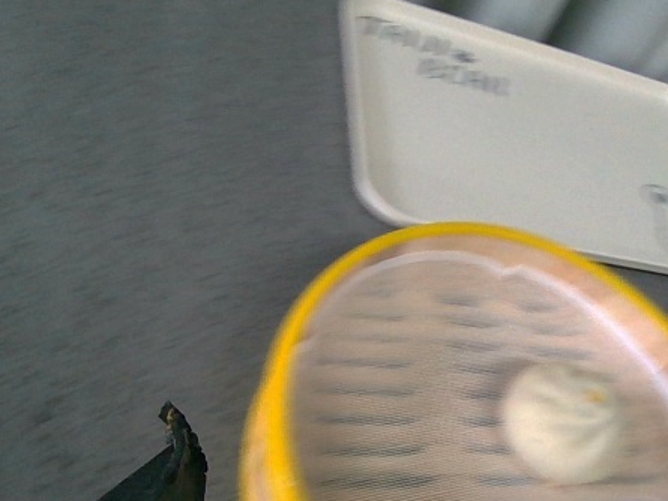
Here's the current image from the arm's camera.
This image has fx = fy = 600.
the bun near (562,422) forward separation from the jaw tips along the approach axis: 5 inches
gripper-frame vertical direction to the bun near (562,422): Down
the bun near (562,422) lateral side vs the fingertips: Right
